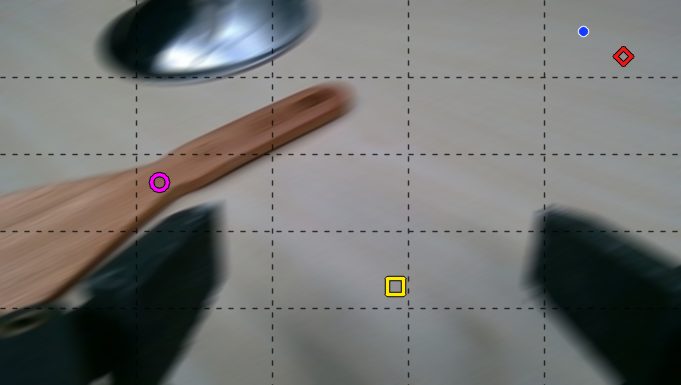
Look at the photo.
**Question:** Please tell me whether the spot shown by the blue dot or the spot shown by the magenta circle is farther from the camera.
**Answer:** The spot shown by the blue dot.

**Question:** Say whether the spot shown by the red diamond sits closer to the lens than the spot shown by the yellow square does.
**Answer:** No.

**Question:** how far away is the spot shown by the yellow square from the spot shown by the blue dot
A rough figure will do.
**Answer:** Around 22 cm.

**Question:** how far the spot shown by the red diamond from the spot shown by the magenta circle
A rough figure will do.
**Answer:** Around 26 cm.

